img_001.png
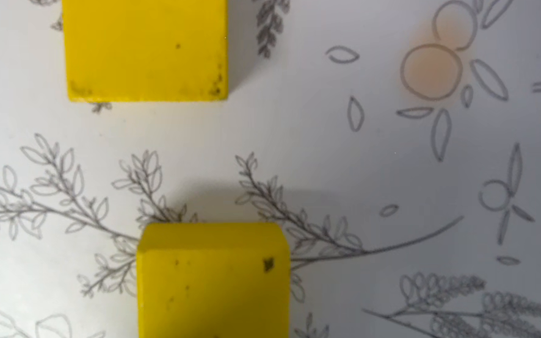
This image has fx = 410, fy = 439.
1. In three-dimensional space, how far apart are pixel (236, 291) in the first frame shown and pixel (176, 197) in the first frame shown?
0.025 m.
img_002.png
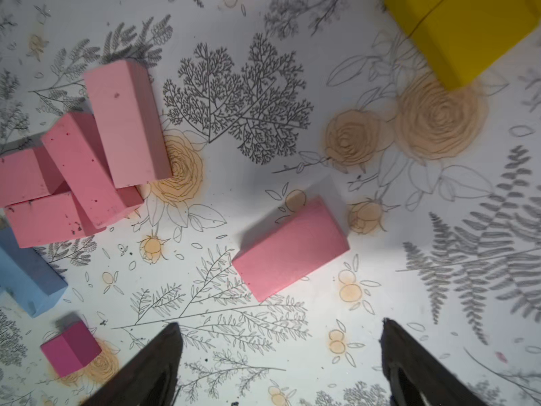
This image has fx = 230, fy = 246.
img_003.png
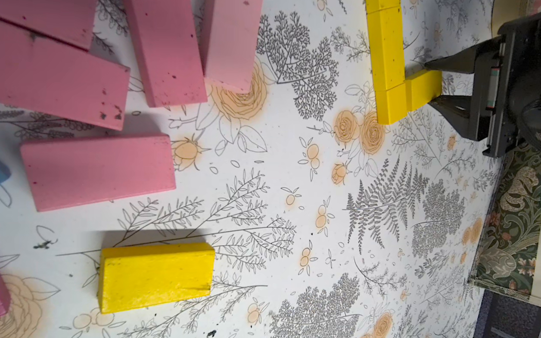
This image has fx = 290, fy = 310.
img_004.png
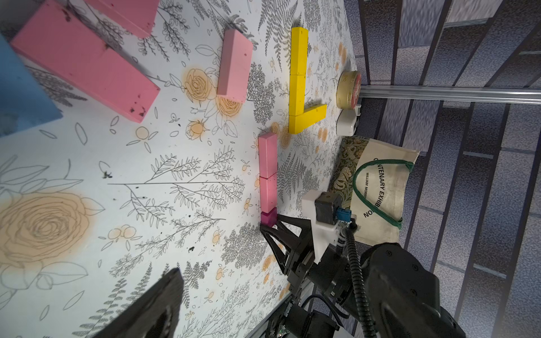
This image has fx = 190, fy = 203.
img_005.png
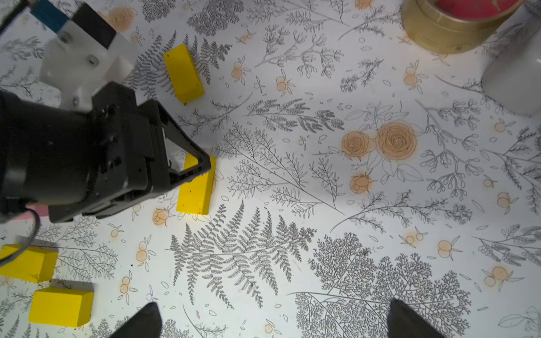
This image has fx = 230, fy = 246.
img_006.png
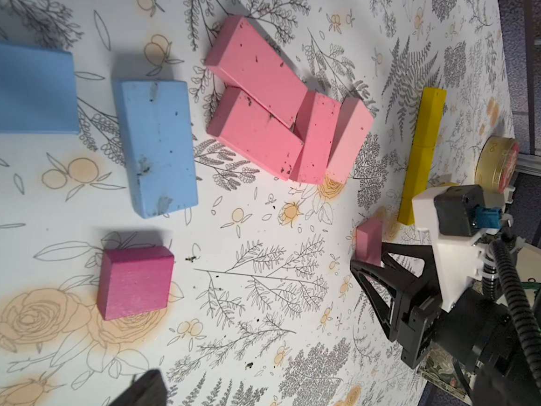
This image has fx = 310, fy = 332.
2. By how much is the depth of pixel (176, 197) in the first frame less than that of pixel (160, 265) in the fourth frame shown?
0.093 m.
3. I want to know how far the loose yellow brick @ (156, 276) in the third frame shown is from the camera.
0.168 m.
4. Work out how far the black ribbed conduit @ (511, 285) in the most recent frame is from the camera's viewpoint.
0.139 m.
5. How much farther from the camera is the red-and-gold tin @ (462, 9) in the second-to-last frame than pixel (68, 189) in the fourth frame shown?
0.099 m.
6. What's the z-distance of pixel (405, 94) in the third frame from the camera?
0.279 m.
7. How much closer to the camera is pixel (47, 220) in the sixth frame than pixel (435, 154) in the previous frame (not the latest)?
0.077 m.
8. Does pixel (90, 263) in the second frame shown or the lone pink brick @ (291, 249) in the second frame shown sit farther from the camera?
Pixel (90, 263) in the second frame shown.
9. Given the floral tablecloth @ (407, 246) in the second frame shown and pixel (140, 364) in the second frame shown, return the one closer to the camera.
Pixel (140, 364) in the second frame shown.
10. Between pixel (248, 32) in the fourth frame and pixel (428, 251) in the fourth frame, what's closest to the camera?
Pixel (248, 32) in the fourth frame.
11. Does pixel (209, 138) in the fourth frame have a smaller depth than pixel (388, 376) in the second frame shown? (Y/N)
N.
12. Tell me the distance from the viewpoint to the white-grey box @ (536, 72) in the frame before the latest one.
0.196 m.
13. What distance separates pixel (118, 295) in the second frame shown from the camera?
0.176 m.
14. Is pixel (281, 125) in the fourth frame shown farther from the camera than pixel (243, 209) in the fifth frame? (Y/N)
Y.
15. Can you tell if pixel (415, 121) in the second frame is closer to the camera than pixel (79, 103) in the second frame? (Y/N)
Y.
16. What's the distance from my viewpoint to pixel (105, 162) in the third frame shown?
0.149 m.
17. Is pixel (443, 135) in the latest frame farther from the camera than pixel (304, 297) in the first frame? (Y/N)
Y.
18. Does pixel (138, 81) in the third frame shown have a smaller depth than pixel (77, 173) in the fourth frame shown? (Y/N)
N.
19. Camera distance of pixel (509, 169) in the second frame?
0.105 m.
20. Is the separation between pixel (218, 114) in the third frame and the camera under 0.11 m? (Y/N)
N.
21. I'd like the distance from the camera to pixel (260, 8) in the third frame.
0.185 m.
